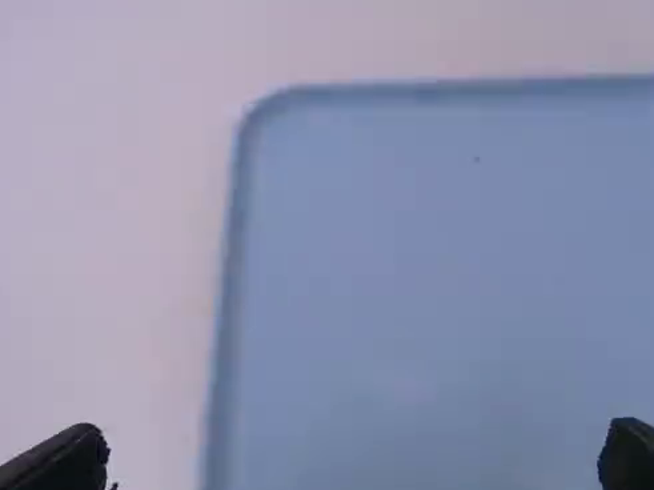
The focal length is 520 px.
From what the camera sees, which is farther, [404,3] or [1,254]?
[404,3]

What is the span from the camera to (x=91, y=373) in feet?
0.719

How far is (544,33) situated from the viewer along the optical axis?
28.5 cm

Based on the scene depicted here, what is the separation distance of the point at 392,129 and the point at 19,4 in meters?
0.245

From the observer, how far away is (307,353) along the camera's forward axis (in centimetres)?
21.3

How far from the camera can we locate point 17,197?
0.858ft

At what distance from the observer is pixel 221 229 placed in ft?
0.804

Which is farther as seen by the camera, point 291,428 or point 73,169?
point 73,169

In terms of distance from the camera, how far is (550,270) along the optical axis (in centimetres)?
22.0

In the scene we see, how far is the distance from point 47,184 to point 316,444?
0.599ft

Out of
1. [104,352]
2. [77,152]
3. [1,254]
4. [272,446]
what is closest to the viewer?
[272,446]

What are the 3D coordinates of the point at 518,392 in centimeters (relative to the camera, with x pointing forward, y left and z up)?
(19.9, -7.5, -5.8)

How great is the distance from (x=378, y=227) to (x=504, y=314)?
0.216 ft

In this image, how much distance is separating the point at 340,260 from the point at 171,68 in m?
0.152

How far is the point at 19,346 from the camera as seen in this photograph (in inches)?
8.93

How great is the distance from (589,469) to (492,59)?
0.206 m

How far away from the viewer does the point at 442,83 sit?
0.874 feet

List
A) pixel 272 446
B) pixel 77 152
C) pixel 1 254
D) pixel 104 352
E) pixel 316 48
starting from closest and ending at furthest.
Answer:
pixel 272 446
pixel 104 352
pixel 1 254
pixel 77 152
pixel 316 48

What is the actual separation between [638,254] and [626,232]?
0.012 metres

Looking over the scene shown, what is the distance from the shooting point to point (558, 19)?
0.949 ft

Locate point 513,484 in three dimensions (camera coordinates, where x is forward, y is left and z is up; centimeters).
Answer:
(18.5, -6.8, -8.8)

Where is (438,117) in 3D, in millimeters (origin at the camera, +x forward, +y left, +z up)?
(257, -55, 63)

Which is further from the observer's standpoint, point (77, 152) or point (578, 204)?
point (77, 152)
